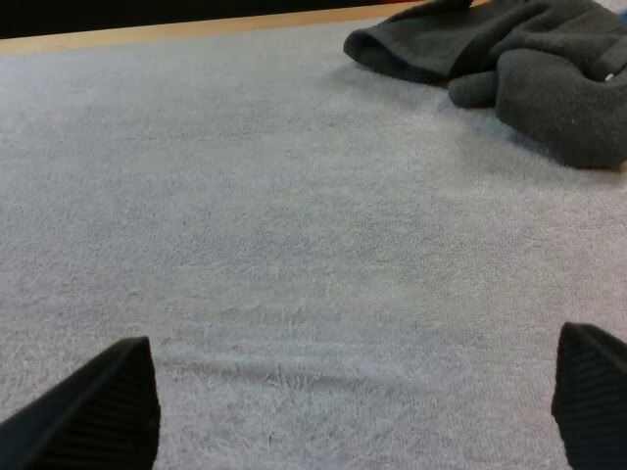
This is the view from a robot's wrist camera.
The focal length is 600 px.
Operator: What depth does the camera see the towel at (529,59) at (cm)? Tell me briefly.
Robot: It's about 47.9 centimeters away.
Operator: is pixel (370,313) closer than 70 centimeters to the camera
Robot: Yes
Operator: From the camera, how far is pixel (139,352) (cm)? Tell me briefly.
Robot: Around 10.0 centimeters.
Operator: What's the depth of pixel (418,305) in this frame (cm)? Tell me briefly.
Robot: 39.3 centimeters.
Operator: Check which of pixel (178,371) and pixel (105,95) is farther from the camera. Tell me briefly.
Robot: Farther: pixel (105,95)
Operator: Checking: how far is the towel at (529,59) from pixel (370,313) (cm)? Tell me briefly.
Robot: I get 24.9 centimeters.
